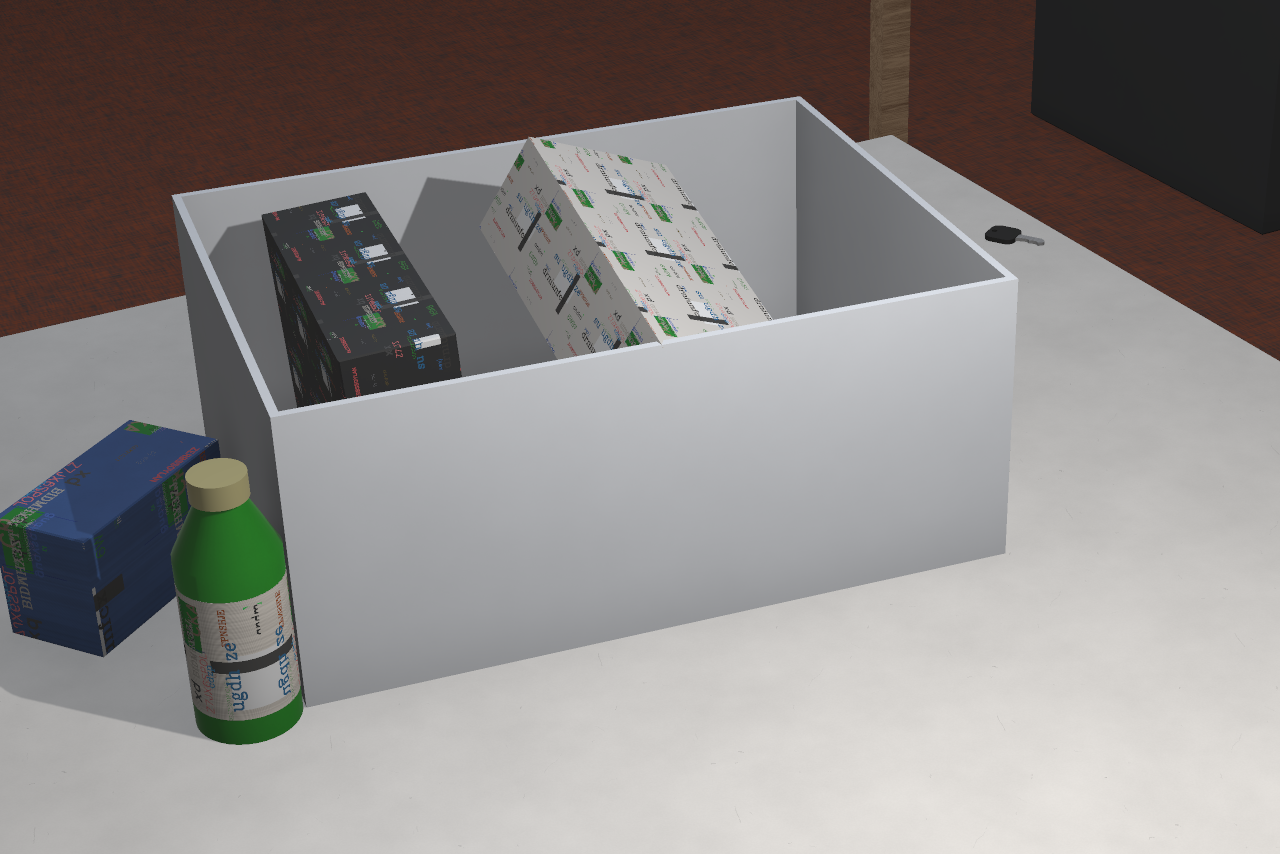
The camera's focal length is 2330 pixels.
<question>What's the camera depth reading for the box at x=611, y=252 (meters)?</question>
<answer>1.23</answer>
<question>I'd like to know which is nearer the camera: the key at x=1010, y=236 or the bottle at x=235, y=610.</question>
<answer>bottle</answer>
<question>For this image, determine the depth of point x=153, y=311. I need it in meters.</question>
<answer>1.63</answer>
